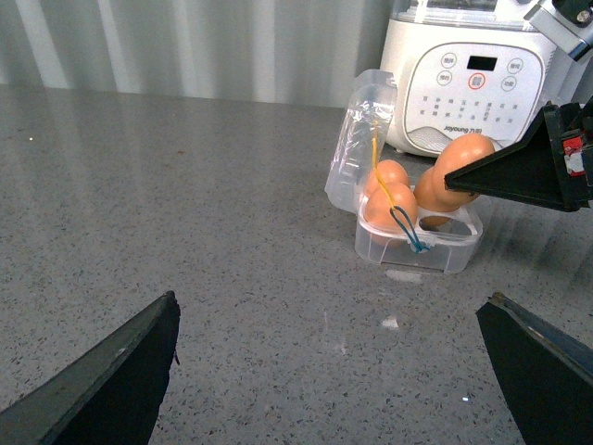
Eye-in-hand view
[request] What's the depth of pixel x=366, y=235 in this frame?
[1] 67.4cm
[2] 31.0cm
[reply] 2
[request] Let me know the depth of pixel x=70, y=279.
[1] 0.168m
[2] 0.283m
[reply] 2
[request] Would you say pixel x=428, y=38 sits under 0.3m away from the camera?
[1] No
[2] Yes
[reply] 1
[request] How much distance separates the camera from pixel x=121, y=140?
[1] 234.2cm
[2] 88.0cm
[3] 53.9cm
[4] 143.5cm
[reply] 3
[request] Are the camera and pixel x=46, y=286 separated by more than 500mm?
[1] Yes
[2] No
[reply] 2
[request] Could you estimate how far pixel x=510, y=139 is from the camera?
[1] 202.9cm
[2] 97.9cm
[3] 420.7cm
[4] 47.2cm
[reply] 4
